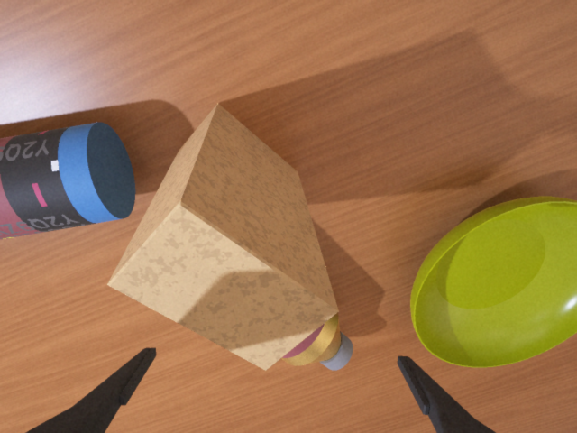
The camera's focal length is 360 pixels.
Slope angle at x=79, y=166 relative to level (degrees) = 29
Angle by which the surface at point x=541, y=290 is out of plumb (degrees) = 61
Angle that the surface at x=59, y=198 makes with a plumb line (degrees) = 89
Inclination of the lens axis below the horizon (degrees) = 61
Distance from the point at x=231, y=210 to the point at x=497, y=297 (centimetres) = 29
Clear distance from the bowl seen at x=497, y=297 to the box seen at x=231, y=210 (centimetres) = 11
